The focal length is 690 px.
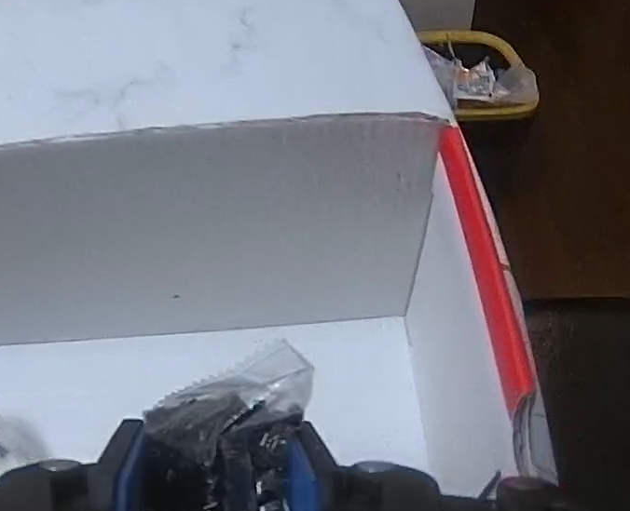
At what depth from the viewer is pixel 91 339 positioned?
0.909ft

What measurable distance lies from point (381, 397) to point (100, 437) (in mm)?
111

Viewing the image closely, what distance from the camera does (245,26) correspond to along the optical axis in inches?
16.70

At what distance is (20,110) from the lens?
37.3cm

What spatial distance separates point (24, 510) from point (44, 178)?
15.1cm

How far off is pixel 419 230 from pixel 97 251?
115 millimetres

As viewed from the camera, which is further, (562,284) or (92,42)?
(562,284)

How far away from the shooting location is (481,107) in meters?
1.106

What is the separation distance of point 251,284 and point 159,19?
248 mm

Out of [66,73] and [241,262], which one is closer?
[241,262]

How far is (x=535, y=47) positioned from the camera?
5.628 ft

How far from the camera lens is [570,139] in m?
1.494

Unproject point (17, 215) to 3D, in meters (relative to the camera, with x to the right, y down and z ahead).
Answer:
(-0.100, -0.014, 0.218)

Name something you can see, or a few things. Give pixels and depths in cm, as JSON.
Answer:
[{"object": "black bag", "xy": [226, 477], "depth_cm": 11.9}, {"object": "box", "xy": [68, 235], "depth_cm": 22.9}]

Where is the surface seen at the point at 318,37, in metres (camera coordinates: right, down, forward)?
(0.004, -0.135, 0.418)

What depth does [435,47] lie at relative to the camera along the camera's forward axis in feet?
4.026

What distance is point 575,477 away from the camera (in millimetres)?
555

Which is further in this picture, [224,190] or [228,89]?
[228,89]
